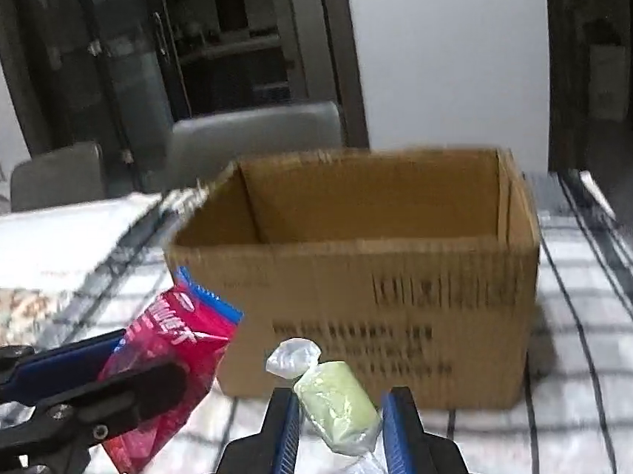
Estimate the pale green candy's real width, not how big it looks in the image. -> about 1.7 centimetres
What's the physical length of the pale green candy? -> about 2.8 centimetres
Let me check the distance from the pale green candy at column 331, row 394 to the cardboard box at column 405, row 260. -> about 13.6 centimetres
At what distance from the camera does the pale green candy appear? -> about 12.2 centimetres
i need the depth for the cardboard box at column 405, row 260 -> about 24.6 centimetres
